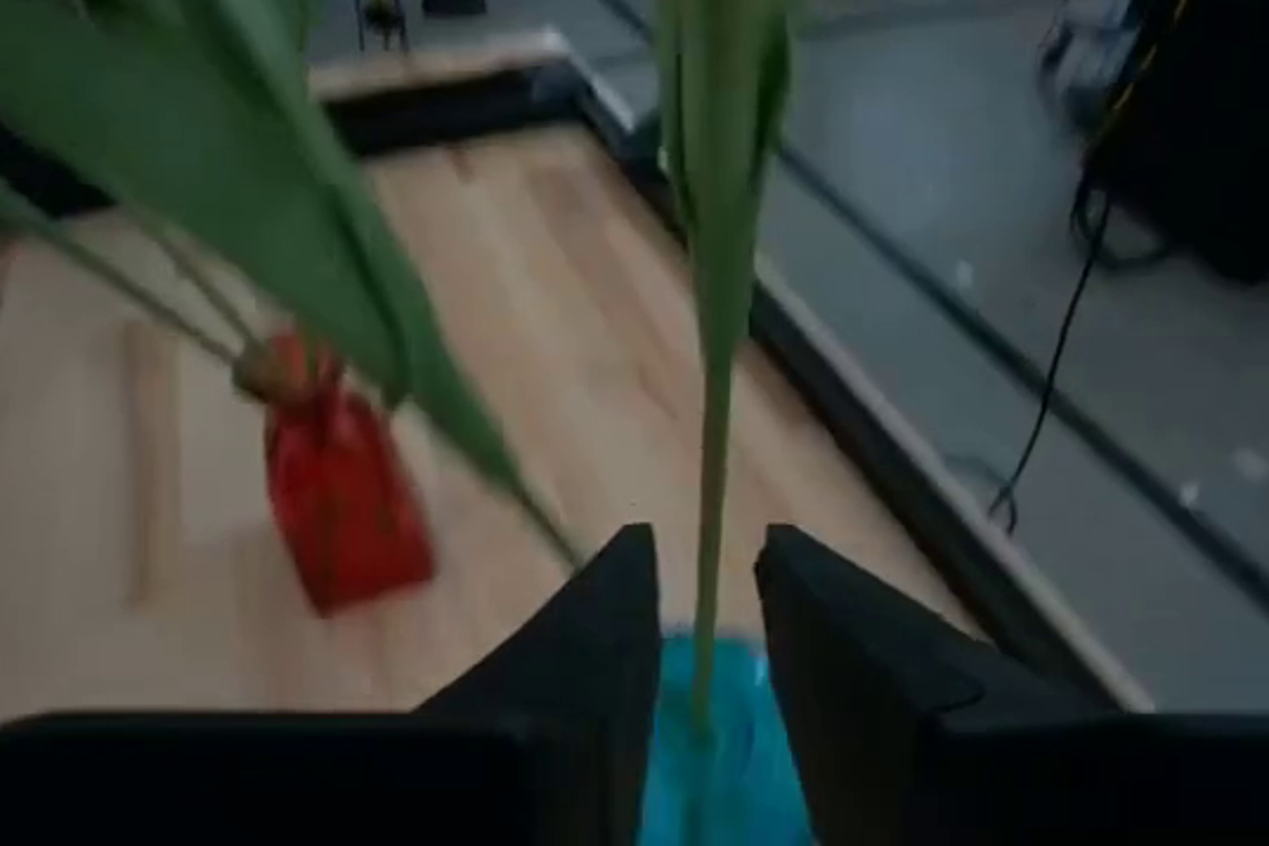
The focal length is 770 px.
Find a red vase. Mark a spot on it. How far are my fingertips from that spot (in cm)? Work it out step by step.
Where the fingertips would meet: at (717, 554), depth ≈ 10.9 cm
Red vase: at (348, 518), depth ≈ 27.8 cm
Ahead = object depth - fingertip depth = 27.8 - 10.9 = 16.9 cm
Right of the fingertips ≈ -11.7 cm
Down from the fingertips ≈ 1.6 cm
Total distance = sqrt(ahead^2 + right^2 + down^2) = sqrt(16.9^2 + (-11.7)^2 + 1.6^2) = 20.6 cm
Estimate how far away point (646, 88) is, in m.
2.515
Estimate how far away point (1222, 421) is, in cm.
152.2
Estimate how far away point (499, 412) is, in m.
0.382
